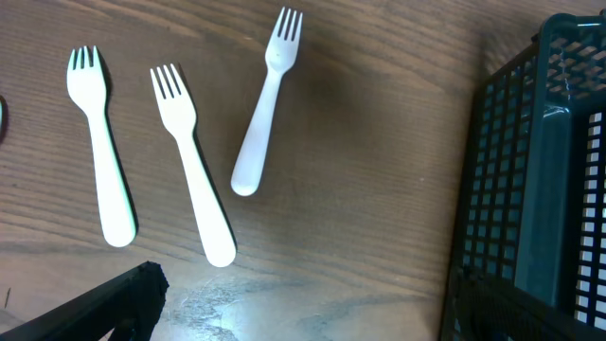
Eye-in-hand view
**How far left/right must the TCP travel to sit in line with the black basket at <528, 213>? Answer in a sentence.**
The left-right offset of the black basket at <528, 213> with respect to the end effector is 13.8 centimeters right.

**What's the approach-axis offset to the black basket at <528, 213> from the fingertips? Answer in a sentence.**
Ignoring sideways offset, the black basket at <528, 213> is ahead of the fingertips along the tool axis by 8.7 centimeters.

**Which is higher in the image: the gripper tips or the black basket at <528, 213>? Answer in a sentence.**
The black basket at <528, 213> is higher in the image.

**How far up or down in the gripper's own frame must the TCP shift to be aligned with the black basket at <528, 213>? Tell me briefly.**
You'd move 3.4 centimeters down.

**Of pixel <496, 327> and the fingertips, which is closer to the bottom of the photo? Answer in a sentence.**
Pixel <496, 327> is nearer the bottom of the photo than the fingertips.

